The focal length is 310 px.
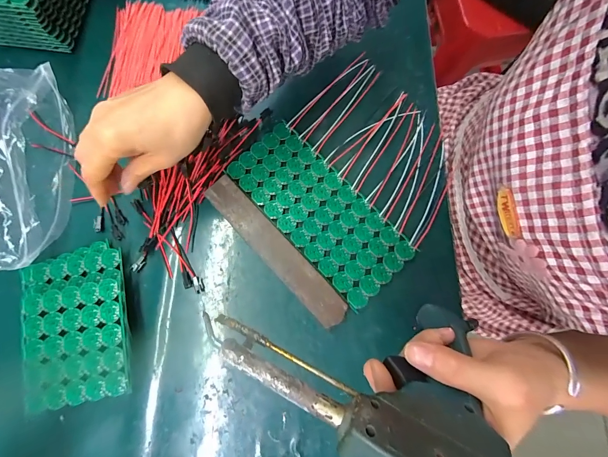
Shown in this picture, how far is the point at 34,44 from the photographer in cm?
36.4

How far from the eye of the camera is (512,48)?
2.414 ft

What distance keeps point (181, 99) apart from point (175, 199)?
14.7cm

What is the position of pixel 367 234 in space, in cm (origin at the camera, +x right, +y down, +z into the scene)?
(6.9, 0.6, 34.8)

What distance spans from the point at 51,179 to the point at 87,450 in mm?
297

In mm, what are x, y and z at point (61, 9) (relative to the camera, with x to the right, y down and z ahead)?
(-310, -280, 360)

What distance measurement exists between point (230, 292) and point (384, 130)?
263 mm

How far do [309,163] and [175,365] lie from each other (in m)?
0.26

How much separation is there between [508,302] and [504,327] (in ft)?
0.26

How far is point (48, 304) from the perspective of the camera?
0.29 metres

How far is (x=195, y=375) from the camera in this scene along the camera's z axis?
12.56 inches

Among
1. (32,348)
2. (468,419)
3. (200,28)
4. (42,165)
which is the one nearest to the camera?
(468,419)

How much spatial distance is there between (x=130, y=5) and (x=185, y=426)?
0.52m

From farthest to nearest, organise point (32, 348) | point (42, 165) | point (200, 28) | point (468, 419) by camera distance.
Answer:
point (42, 165) → point (32, 348) → point (200, 28) → point (468, 419)

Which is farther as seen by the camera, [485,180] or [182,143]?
[485,180]

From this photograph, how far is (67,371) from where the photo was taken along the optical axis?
11.11 inches

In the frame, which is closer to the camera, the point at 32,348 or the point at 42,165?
the point at 32,348

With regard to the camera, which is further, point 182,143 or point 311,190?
point 311,190

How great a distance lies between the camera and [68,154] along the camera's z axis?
35.3 centimetres

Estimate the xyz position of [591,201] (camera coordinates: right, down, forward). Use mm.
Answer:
(178, -17, 205)

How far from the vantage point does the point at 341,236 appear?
34.6 centimetres

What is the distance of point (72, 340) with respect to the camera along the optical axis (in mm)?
286

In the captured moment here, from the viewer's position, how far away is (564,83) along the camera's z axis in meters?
0.21
